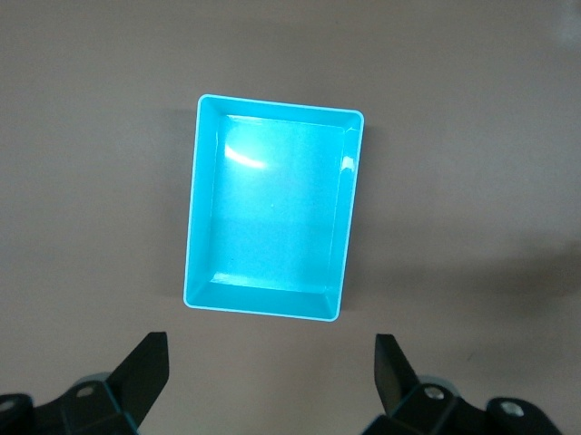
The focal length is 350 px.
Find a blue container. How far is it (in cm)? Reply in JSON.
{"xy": [275, 176], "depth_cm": 61.6}
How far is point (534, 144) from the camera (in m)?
0.617
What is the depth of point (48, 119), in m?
0.598
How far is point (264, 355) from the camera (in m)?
0.655
